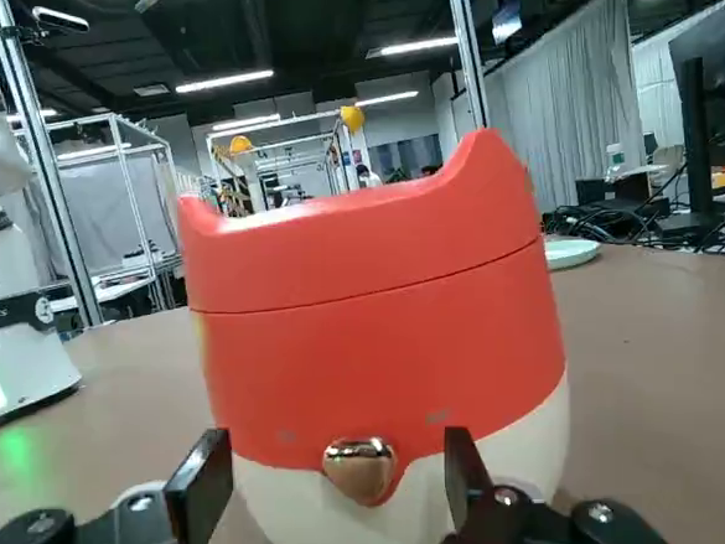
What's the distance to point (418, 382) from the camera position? 6.7 inches
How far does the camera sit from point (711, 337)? 16.4 inches
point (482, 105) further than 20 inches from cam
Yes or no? yes
